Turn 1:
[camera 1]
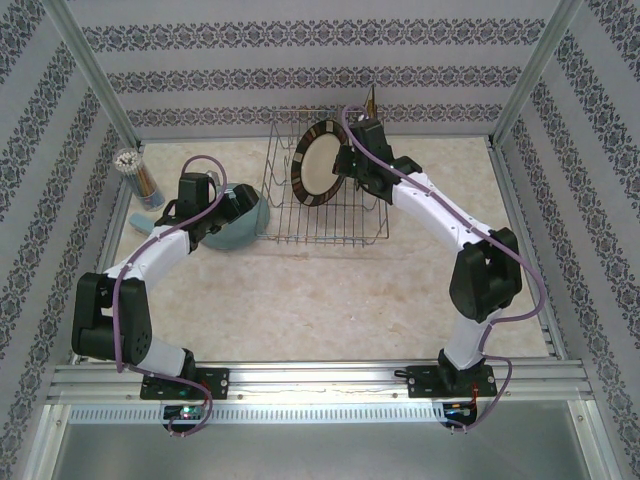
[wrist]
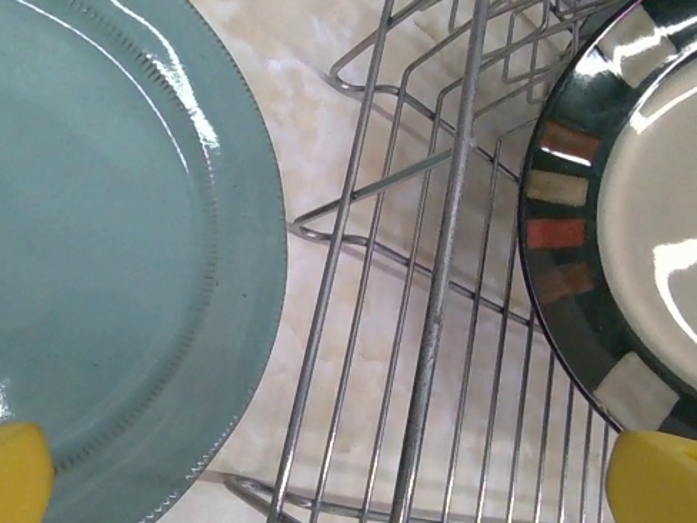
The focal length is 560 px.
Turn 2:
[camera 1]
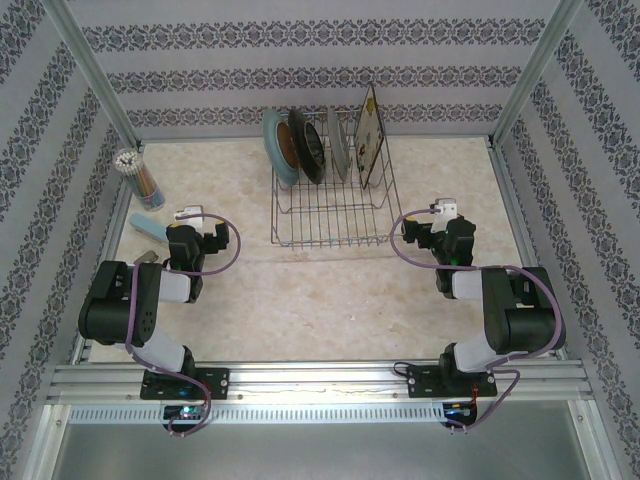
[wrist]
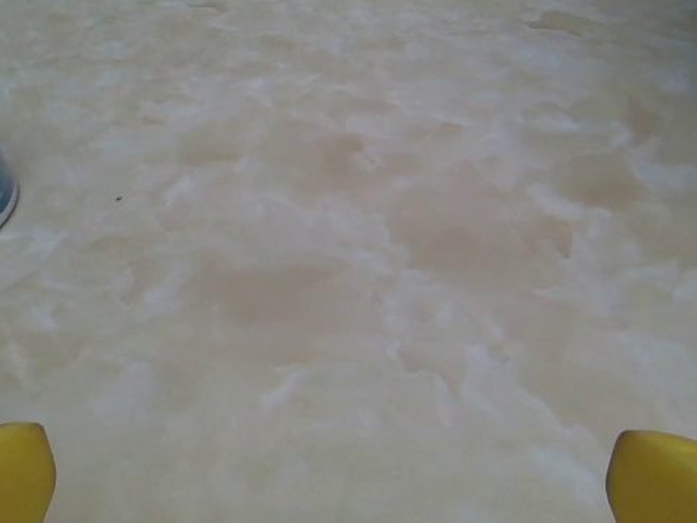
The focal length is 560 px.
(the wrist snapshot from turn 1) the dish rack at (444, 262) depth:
149 mm.
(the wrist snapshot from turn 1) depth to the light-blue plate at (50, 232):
182 mm.
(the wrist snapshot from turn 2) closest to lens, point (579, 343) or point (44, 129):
Point (579, 343).
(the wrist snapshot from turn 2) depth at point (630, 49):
317 mm.
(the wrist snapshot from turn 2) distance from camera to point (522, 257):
214 mm.
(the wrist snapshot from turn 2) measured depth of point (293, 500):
155 mm.
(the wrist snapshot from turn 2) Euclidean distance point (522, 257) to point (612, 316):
37 mm.
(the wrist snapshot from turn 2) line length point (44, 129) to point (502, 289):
225 mm.
